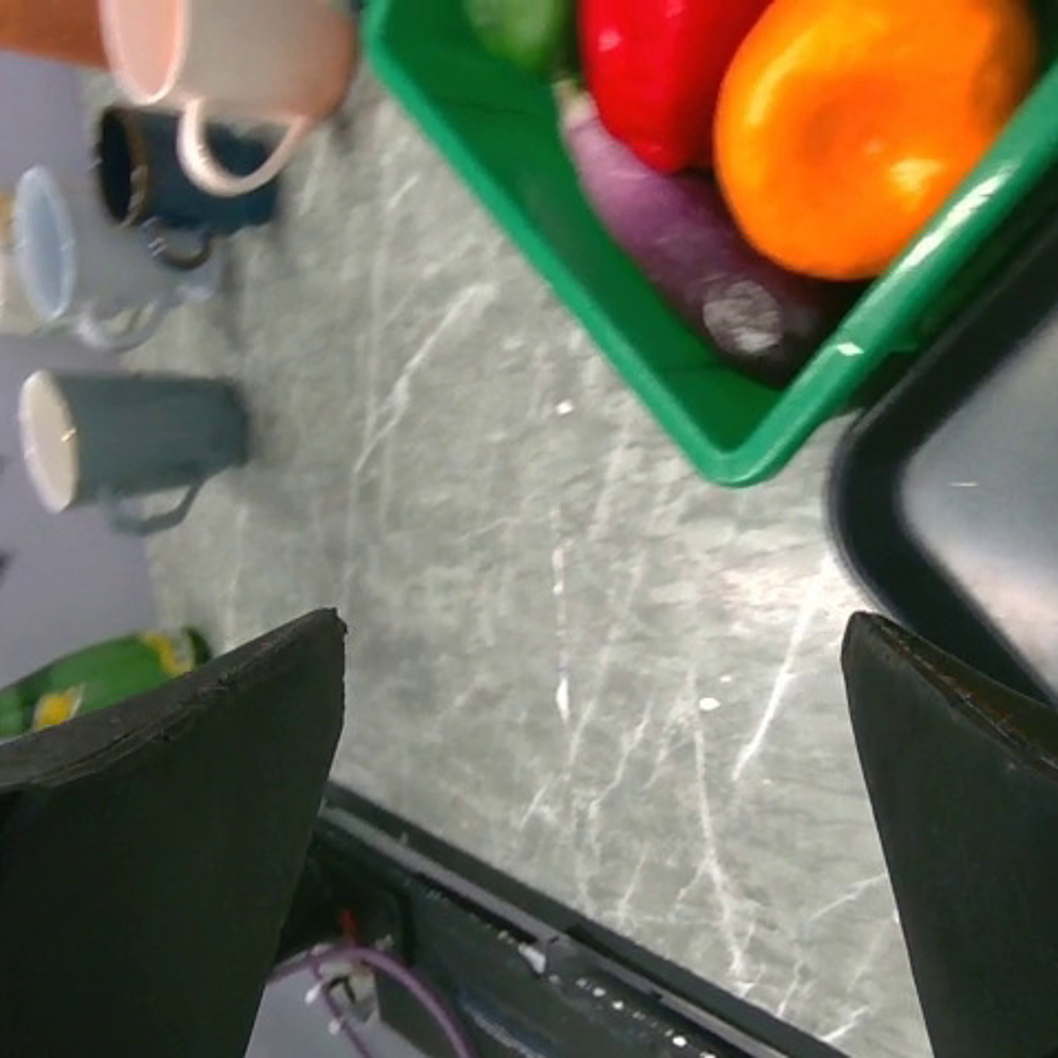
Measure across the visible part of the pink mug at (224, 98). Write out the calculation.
Real span ≈ 9.7 cm
Edge pixels: (131, 98), (341, 98)
Apparent span = 341 - 131 = 210 px
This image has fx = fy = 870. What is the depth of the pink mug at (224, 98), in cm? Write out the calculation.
Depth = focal length · real span / apparent span = 870 · 9.7 / 210 = 40.2 cm
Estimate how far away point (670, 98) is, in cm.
25.7
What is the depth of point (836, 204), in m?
0.231
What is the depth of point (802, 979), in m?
0.353
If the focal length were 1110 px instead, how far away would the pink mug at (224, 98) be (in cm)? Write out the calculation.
Depth = focal length · real span / apparent span = 1110 · 9.7 / 210 = 51.3 cm
